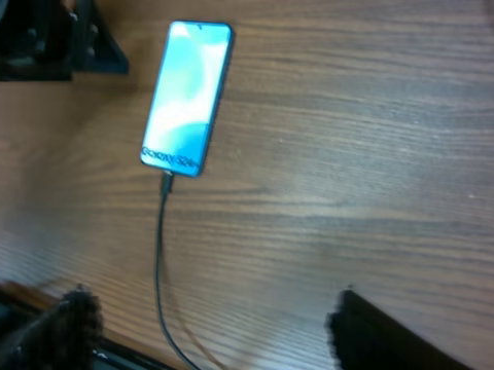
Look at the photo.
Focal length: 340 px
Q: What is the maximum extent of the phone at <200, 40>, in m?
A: 0.156 m
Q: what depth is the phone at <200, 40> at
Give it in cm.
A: 34.2 cm
